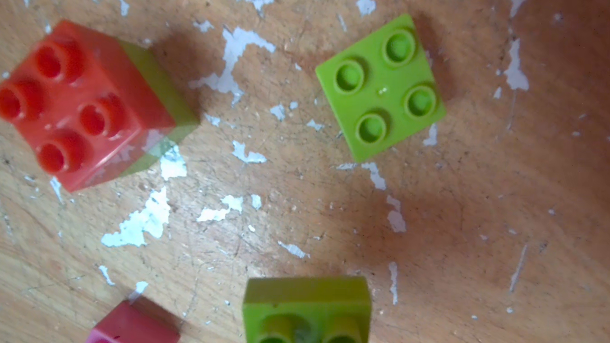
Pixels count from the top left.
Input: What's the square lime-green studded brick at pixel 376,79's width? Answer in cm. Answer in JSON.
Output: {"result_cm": 3.2}
